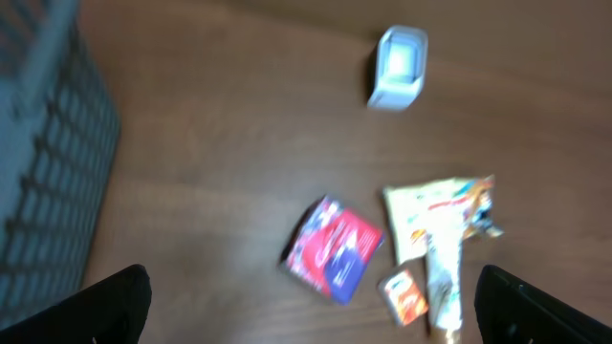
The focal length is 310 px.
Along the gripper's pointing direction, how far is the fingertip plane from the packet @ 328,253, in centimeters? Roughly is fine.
Only counting the approach direction, the packet @ 328,253 is forward of the fingertip plane by 30 cm.
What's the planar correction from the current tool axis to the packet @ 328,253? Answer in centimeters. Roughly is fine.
In gripper coordinates, pointing the fingers straight at the packet @ 328,253 calls for a shift of 3 cm right and 25 cm down.
